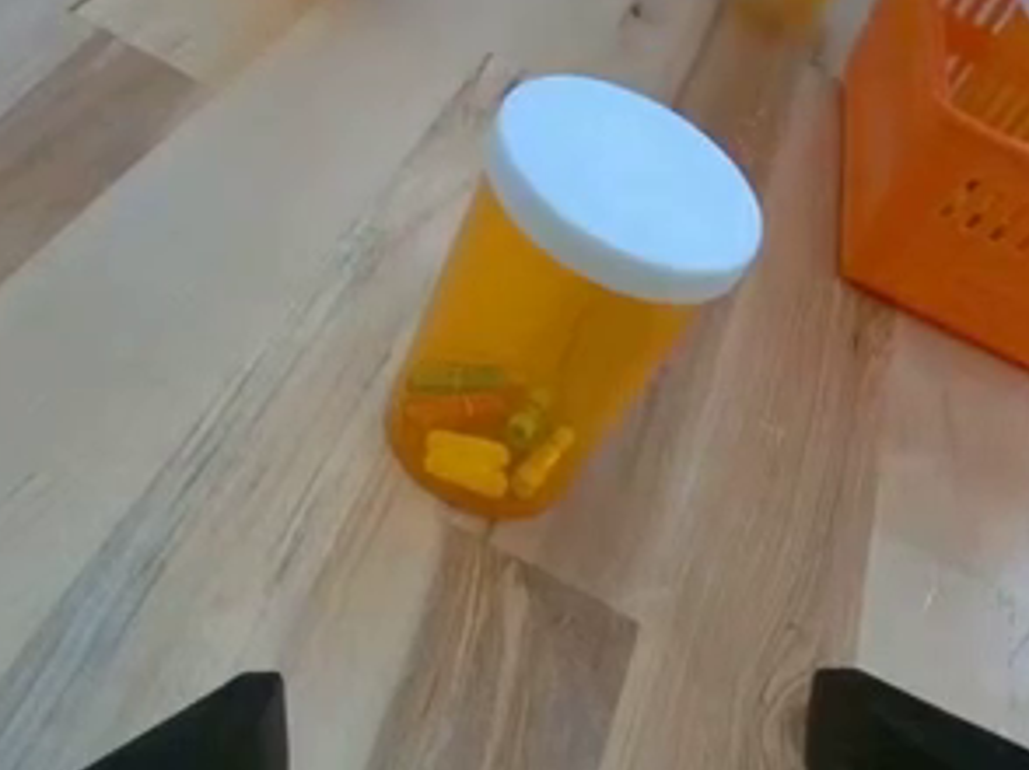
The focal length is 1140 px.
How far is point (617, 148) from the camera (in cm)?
17.6
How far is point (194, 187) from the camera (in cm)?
23.9
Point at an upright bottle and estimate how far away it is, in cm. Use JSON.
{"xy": [551, 285], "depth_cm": 16.9}
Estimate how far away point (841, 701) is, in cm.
9.9
